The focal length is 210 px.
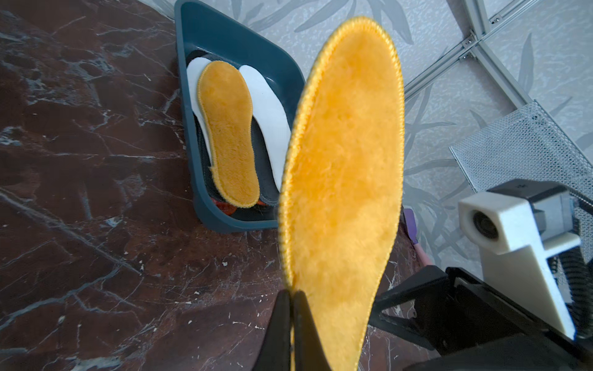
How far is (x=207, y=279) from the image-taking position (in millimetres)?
242

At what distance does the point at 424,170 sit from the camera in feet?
2.319

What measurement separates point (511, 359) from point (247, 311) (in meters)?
0.234

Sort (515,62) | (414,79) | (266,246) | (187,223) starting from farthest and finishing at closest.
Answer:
(414,79) → (515,62) → (266,246) → (187,223)

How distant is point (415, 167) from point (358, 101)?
28.64 inches

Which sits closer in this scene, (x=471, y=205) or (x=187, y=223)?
(x=471, y=205)

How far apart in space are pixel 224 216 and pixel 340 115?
6.01 inches

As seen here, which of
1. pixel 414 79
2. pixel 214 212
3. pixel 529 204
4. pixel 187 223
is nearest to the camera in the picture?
pixel 529 204

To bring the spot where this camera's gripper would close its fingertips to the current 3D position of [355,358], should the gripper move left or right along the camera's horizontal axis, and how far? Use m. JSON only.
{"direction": "right", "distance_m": 0.039}

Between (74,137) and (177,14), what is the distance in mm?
197

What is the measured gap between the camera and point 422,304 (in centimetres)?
18.2

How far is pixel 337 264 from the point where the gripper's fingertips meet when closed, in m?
0.037

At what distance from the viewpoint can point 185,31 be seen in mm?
333

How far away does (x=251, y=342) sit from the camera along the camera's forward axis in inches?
9.62

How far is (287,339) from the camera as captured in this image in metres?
0.067

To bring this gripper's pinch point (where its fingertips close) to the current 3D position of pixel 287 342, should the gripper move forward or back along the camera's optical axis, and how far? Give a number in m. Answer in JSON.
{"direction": "back", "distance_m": 0.029}

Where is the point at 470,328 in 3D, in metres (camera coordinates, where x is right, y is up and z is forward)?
(0.136, -0.104, 0.160)

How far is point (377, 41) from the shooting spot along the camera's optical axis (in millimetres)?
108

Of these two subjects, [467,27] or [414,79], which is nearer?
[467,27]

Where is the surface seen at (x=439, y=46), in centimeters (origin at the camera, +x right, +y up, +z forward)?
(43.9, 39.3, 63.4)

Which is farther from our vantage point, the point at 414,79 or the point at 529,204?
the point at 414,79

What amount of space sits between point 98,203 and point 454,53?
0.906 m

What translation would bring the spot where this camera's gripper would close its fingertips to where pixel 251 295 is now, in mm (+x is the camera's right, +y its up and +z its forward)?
(-56, -83, 171)

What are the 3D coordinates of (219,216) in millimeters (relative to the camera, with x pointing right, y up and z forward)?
(-75, -30, 206)

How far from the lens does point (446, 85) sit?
2.219ft

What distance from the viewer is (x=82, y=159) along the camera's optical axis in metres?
0.214

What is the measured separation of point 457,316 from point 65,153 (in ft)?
1.280
